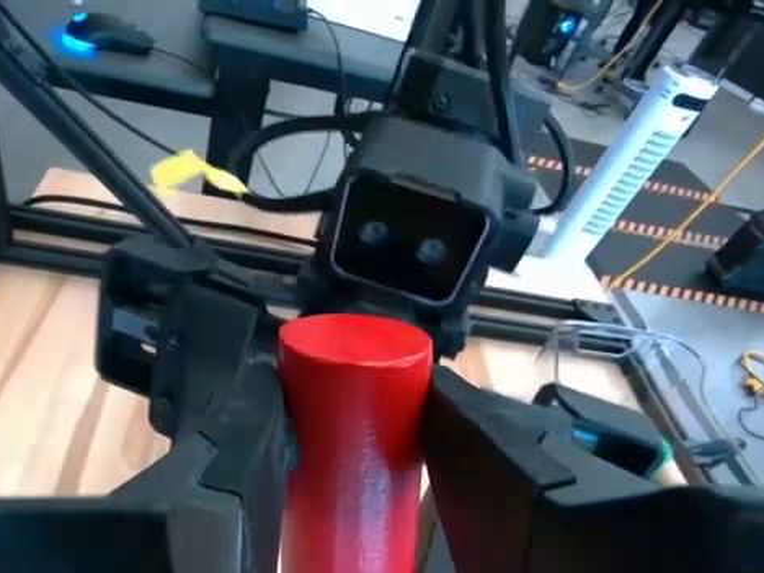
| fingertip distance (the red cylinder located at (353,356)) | 0.021 meters |
